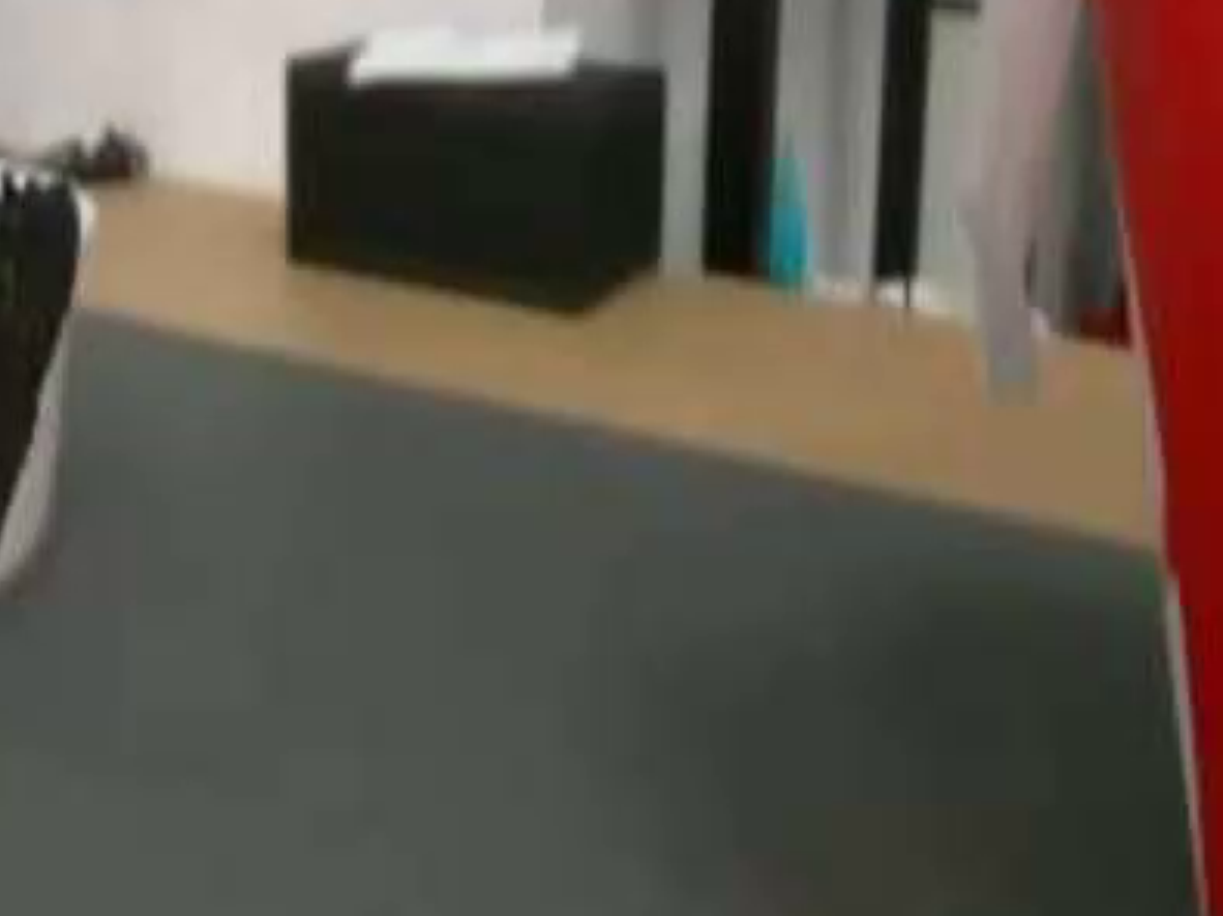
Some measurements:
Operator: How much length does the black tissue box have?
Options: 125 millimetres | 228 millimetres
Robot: 228 millimetres
